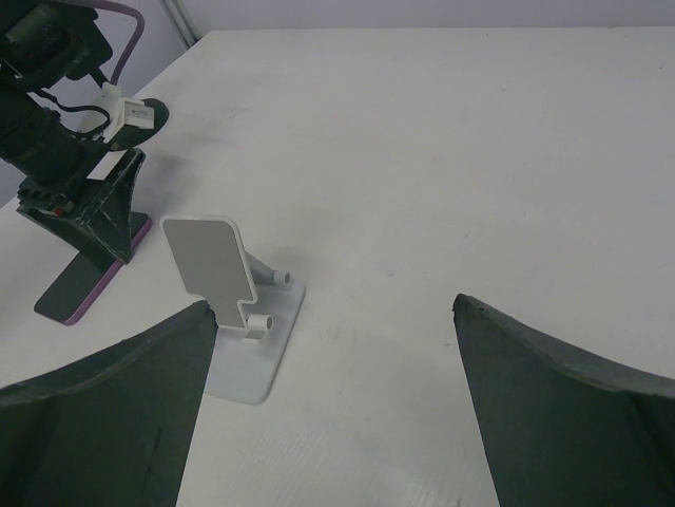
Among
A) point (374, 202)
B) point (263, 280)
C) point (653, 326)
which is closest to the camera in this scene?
point (653, 326)

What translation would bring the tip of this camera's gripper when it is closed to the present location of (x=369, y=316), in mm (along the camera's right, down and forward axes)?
(26, 28, 180)

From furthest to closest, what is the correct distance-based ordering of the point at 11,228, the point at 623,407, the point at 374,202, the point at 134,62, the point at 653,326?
the point at 134,62, the point at 11,228, the point at 374,202, the point at 653,326, the point at 623,407

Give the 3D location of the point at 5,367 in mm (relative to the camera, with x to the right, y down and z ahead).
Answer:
(-330, 107, 404)

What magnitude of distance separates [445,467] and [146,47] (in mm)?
867

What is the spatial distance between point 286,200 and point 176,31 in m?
0.607

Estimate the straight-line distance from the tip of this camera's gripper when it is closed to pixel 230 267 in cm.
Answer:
14.6

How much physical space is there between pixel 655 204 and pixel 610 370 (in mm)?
318

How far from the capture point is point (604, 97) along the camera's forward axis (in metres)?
0.409

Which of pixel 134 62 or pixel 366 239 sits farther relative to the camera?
pixel 134 62

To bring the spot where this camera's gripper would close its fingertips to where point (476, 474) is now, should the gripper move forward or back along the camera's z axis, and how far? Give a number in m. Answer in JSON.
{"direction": "forward", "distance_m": 0.095}

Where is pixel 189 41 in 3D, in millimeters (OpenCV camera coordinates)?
(-307, -447, 839)

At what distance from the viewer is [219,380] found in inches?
12.97

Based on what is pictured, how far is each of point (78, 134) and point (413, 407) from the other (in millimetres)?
408

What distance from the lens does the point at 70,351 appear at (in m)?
0.394

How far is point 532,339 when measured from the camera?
0.100m

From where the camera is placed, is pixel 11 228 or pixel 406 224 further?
pixel 11 228

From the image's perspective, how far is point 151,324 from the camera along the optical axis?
0.386m

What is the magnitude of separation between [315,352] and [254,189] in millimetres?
222

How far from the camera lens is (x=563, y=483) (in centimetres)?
7.9

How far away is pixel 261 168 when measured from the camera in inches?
19.22

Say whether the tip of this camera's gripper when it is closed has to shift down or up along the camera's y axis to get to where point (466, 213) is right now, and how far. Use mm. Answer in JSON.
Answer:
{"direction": "up", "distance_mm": 58}

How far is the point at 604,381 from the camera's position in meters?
0.073

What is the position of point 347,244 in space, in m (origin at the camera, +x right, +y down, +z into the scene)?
(0.008, -0.014, 0.381)

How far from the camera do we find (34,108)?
35.6 cm

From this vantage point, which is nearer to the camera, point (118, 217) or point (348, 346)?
point (348, 346)

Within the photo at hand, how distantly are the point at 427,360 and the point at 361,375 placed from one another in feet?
0.162
